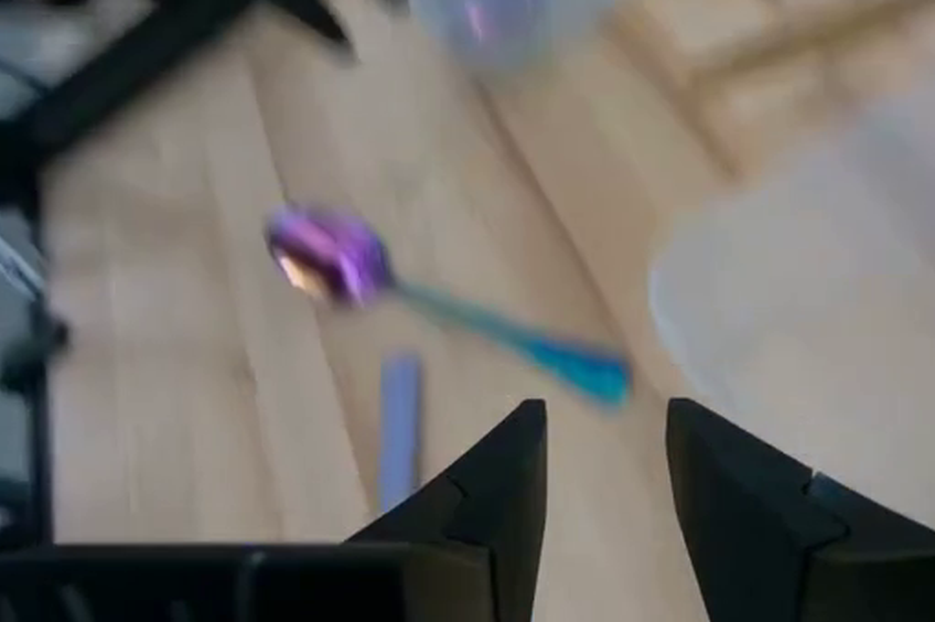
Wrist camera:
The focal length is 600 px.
The iridescent spoon at pixel x=326, y=247 — depth?
29.0 centimetres
how far left or right do the fingers have to go to be in line with the iridescent spoon at pixel x=326, y=247
left 12.5 centimetres
